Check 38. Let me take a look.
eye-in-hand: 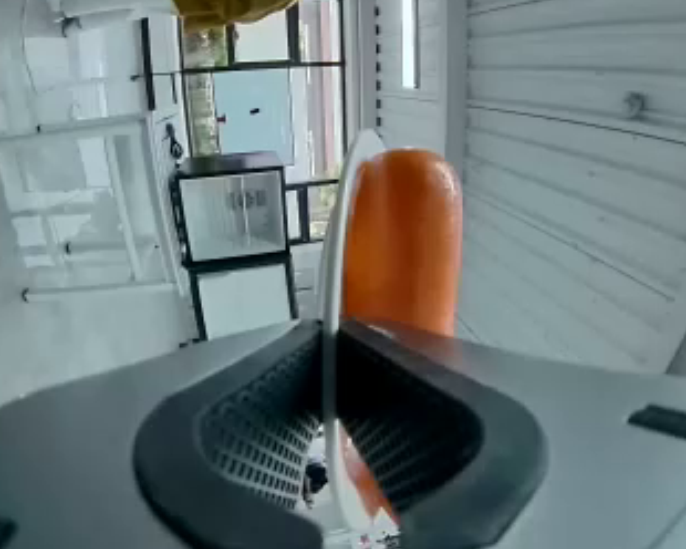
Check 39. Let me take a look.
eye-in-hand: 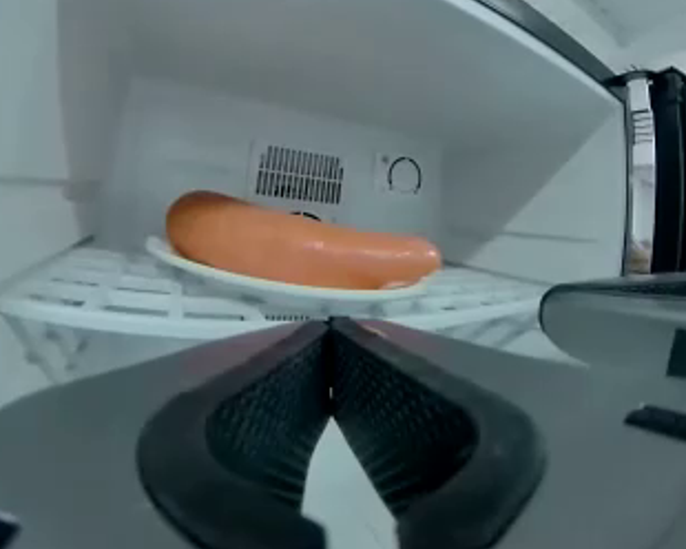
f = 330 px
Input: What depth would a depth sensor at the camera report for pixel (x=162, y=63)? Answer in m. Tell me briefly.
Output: About 0.19 metres.
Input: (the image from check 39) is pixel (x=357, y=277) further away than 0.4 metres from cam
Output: nope
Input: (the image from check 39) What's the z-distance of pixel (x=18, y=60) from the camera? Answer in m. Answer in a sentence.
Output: I'd estimate 0.06 metres.
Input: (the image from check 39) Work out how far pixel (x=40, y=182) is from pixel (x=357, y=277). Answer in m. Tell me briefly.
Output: Somewhere around 0.15 metres.
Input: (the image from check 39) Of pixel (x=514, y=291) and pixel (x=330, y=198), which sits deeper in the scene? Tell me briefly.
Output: Pixel (x=330, y=198).
